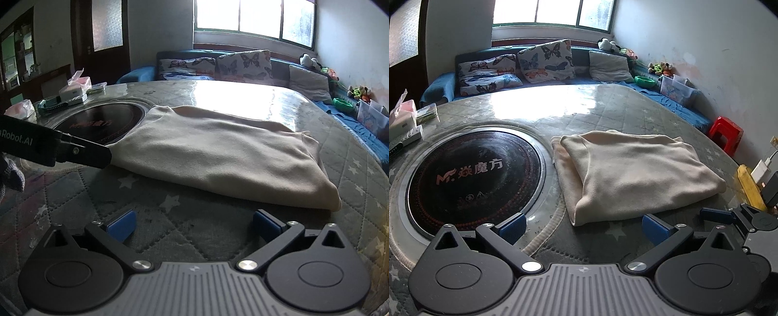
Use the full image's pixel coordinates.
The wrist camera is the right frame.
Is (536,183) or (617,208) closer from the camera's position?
(617,208)

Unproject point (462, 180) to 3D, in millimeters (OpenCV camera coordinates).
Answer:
(-176, 14, 217)

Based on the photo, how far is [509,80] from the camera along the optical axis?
1.390 metres

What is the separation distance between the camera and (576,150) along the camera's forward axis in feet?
0.814

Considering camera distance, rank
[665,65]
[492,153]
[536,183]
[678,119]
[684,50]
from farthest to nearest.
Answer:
[665,65] > [684,50] > [678,119] > [492,153] > [536,183]

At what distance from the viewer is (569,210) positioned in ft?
0.655

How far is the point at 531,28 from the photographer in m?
1.911

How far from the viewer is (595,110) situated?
436 mm

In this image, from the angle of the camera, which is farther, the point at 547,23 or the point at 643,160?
the point at 547,23

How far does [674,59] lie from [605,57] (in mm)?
928

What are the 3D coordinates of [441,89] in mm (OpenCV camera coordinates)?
(-1007, -572, 872)

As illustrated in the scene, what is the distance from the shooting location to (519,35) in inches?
74.38

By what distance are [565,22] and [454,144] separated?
3027 millimetres

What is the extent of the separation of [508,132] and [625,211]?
0.835ft

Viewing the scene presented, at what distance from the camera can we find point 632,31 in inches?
86.61

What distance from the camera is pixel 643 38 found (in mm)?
2102

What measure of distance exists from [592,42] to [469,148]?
9.055ft
